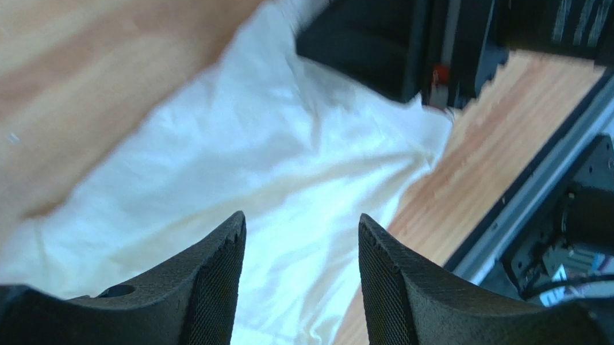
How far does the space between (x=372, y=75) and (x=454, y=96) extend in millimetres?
51

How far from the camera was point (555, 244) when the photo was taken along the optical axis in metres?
0.37

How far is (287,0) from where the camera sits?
8.10 inches

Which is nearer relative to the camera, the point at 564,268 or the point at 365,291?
the point at 365,291

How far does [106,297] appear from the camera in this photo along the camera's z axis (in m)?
0.07

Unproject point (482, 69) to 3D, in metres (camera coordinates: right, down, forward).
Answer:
(0.064, -0.037, 0.136)

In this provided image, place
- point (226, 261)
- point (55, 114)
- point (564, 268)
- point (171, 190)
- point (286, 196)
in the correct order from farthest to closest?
1. point (564, 268)
2. point (286, 196)
3. point (171, 190)
4. point (55, 114)
5. point (226, 261)

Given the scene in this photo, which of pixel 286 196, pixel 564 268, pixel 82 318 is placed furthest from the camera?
pixel 564 268

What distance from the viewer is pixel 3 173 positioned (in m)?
0.16

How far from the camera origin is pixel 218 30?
199 millimetres

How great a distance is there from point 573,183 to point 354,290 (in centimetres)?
26.8

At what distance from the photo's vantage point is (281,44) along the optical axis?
20.9cm

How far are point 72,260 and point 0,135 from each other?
2.53 inches

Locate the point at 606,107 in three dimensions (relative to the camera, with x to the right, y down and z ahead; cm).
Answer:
(33.3, -7.3, 41.5)

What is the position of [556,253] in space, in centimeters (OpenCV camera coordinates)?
(24.9, 8.1, 37.1)

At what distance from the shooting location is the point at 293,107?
0.22 meters

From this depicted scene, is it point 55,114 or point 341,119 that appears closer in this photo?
point 55,114

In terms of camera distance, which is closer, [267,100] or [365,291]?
[365,291]

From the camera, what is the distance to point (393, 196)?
0.26m

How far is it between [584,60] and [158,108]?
180 mm

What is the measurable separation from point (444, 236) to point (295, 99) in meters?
0.17

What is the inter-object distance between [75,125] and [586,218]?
0.42 meters

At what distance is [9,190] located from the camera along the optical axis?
161 mm
